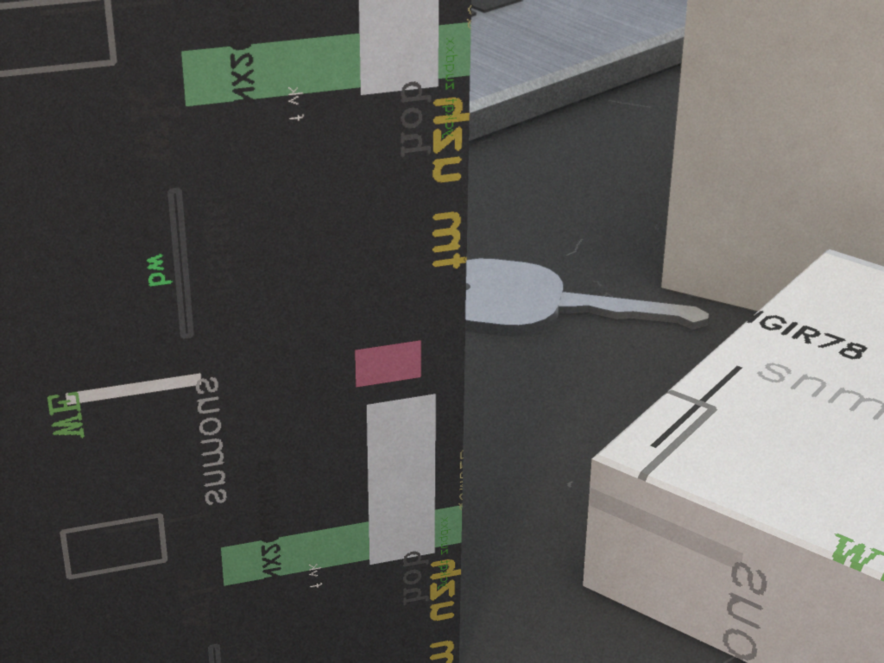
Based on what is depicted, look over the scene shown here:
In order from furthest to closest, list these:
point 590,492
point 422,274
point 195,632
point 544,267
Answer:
point 544,267 > point 590,492 > point 195,632 > point 422,274

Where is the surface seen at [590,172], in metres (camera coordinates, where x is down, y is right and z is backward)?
(-0.041, 0.038, -0.424)

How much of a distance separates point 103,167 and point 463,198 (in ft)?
0.16

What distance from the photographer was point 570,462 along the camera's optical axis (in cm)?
31.7

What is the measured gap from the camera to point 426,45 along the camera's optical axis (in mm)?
208

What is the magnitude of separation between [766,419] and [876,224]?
8.1 cm

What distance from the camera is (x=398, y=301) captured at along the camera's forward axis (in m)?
0.23

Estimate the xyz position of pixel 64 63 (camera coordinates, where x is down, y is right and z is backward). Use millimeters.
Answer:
(-32, -45, -196)

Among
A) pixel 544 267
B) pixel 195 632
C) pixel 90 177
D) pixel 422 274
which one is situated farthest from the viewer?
pixel 544 267

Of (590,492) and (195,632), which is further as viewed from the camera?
(590,492)

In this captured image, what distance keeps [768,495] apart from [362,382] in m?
0.07

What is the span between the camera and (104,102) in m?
0.20

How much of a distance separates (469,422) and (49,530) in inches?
4.56

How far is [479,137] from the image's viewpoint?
43.8cm

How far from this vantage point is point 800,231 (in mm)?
350

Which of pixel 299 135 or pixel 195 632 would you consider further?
pixel 195 632

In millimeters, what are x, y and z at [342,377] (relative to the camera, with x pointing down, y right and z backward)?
(6, -14, -230)

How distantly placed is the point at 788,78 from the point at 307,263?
0.497 feet

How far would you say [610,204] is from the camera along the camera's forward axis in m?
0.41

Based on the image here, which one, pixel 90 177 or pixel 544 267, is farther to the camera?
pixel 544 267

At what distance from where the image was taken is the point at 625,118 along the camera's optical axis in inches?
17.82

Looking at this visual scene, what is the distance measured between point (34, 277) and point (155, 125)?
0.084 feet

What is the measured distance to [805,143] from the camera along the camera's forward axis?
1.116ft
